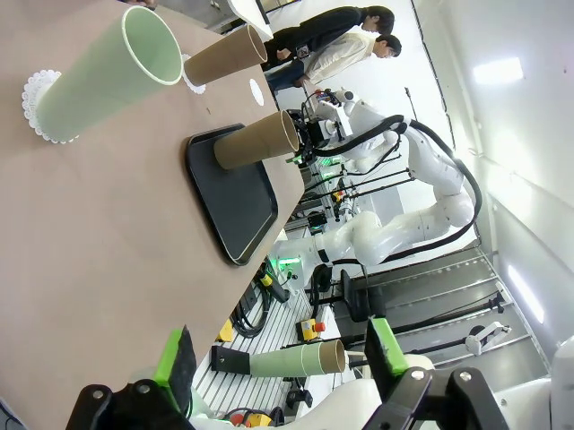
Say the depth of the spot at pixel (475, 236). Measure in meters. A rough figure will do. Answer: Approx. 3.9 m
The spot at pixel (489, 69) vs the mint green cup at (108, 75): is the first one farther from the camera? Answer: Yes
I'd like the distance from the camera to the spot at pixel (513, 26). Measure in meters. A rough figure will do. Answer: Approx. 1.9 m
Is the spot at pixel (531, 207) nearer the camera than the spot at pixel (250, 186), or is it the reverse? Answer: The spot at pixel (250, 186)
Is the camera more than 0.15 m away from the spot at pixel (120, 225)? Answer: Yes
